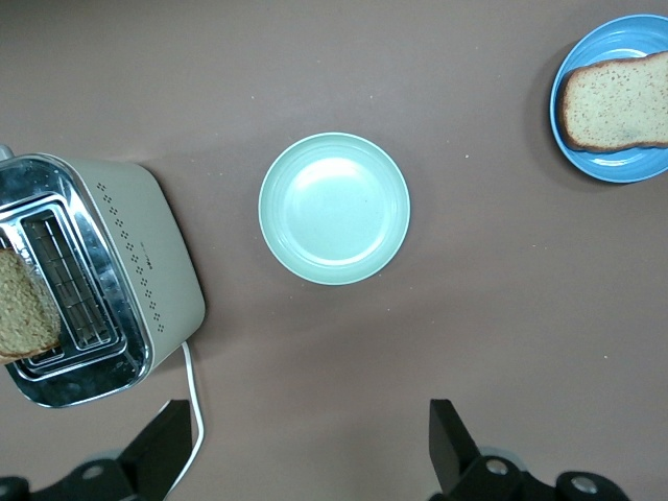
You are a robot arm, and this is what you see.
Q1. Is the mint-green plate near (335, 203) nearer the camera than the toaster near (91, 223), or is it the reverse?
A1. The toaster

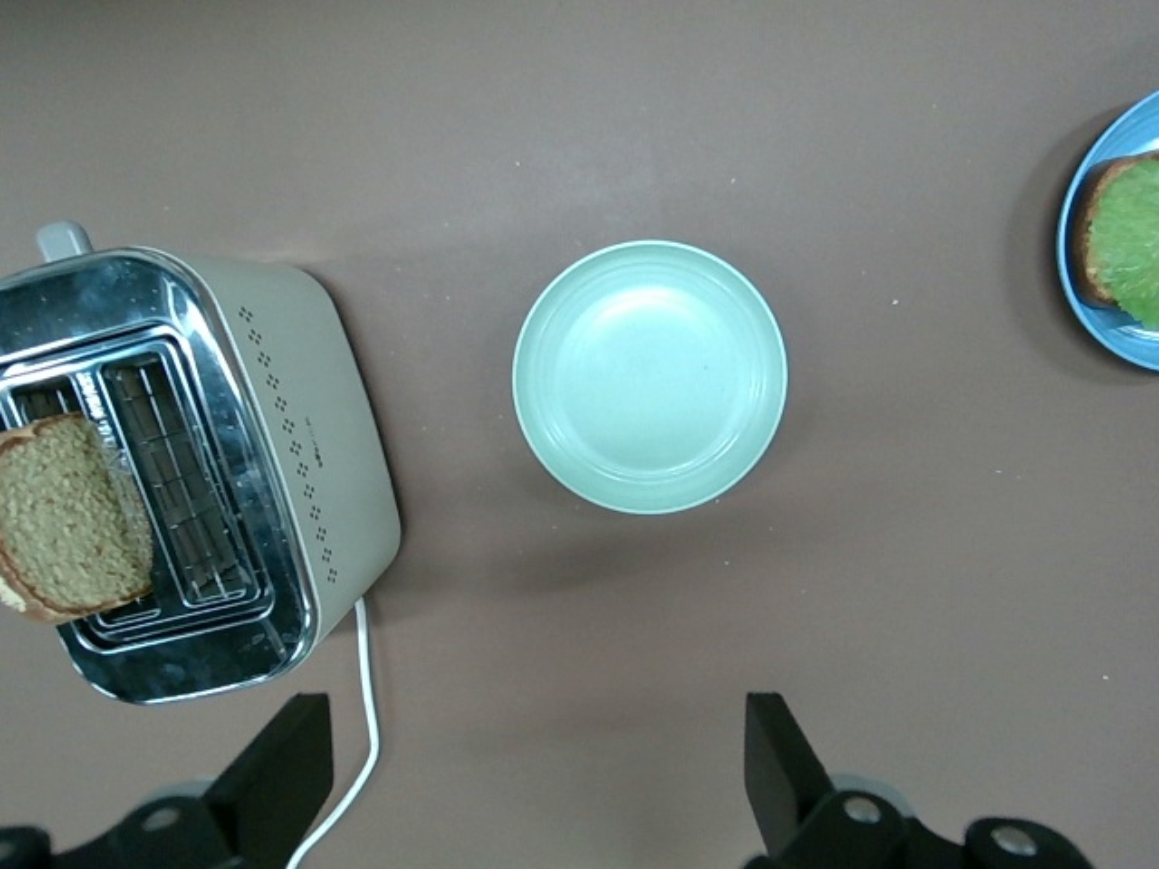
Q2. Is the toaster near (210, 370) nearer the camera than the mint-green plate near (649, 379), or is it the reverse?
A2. The toaster

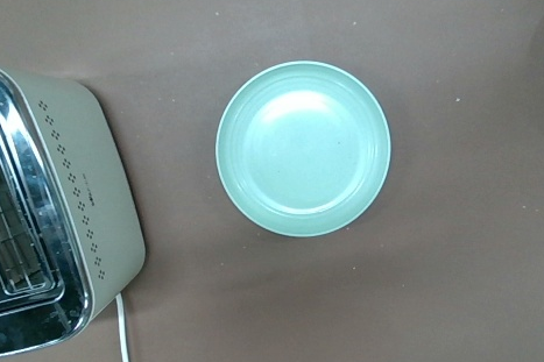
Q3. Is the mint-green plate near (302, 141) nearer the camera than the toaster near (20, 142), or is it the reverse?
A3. The toaster

